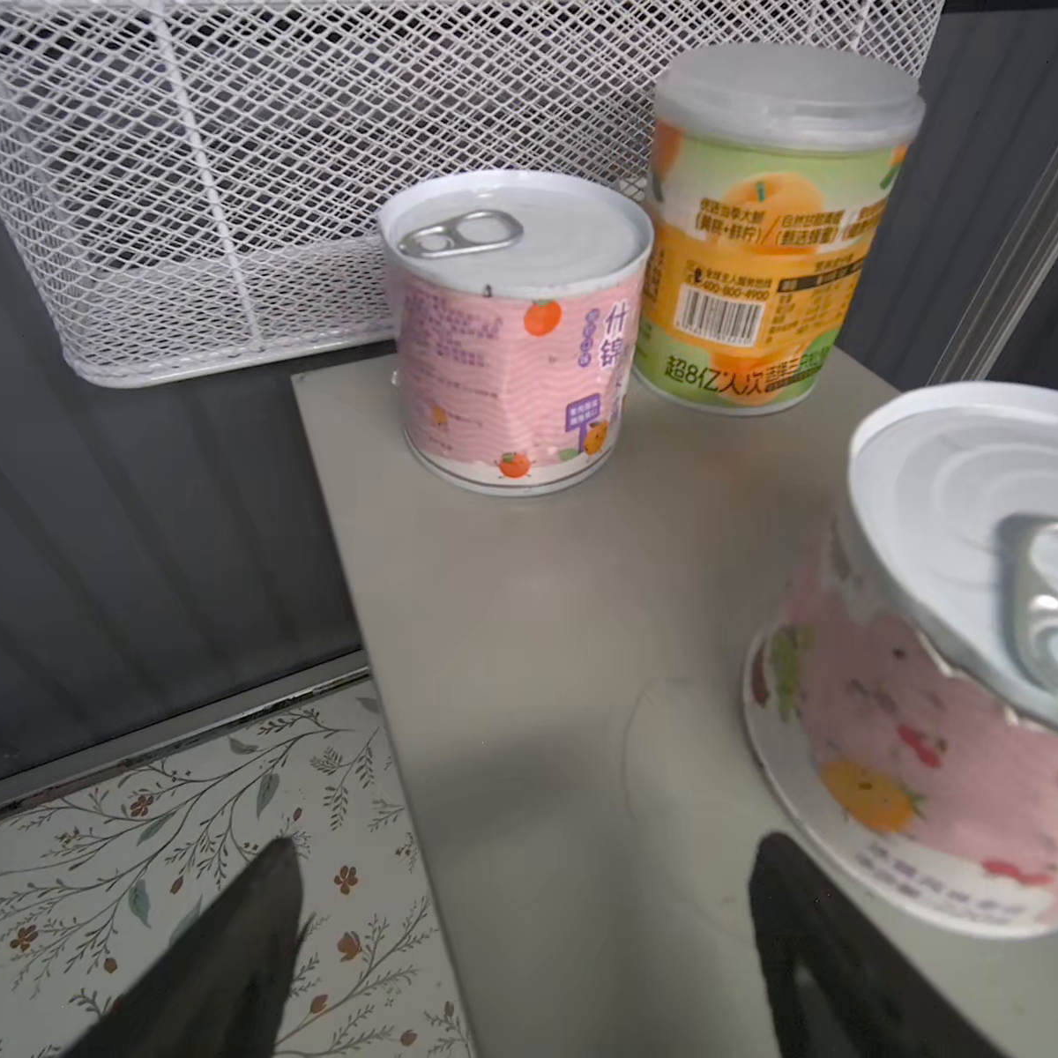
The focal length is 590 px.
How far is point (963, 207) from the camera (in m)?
0.538
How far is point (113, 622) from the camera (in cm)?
44.3
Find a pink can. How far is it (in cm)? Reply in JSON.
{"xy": [516, 255], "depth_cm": 15.3}
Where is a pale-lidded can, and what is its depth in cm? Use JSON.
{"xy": [786, 126], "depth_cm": 15.5}
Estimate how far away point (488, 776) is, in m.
0.127
